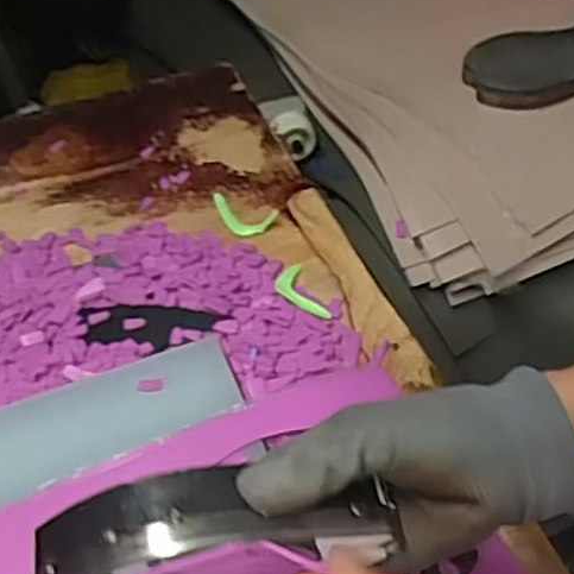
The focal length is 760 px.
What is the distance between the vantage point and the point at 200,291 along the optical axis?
589mm

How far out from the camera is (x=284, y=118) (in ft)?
2.59

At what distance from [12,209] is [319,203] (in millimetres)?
250

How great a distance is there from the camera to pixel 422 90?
76.9cm

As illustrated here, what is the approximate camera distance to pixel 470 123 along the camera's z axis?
2.441 feet

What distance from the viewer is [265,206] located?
2.176 ft

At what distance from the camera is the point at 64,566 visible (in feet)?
0.94

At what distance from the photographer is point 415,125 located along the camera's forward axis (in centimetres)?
73.9

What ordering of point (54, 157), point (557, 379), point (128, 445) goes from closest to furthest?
point (557, 379) → point (128, 445) → point (54, 157)

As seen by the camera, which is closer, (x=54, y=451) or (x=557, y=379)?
(x=557, y=379)

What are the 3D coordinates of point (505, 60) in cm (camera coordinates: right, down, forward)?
(21.6, -21.8, 77.4)

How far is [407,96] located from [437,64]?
4.8cm

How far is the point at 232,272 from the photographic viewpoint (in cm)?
60.7

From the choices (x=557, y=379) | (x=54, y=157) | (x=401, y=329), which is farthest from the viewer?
(x=54, y=157)

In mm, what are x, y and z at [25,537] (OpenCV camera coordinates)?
(-146, 143, 448)

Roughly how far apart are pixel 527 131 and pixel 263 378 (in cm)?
38.7

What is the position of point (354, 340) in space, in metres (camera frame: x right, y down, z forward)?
(0.049, 0.039, 0.552)

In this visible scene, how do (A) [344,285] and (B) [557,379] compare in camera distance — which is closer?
(B) [557,379]

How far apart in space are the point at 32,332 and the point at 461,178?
38.3 cm

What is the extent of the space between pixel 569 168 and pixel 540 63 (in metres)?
0.12

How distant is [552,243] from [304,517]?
19.21 inches

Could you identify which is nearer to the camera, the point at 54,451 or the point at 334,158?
the point at 54,451

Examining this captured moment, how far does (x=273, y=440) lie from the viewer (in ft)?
1.53
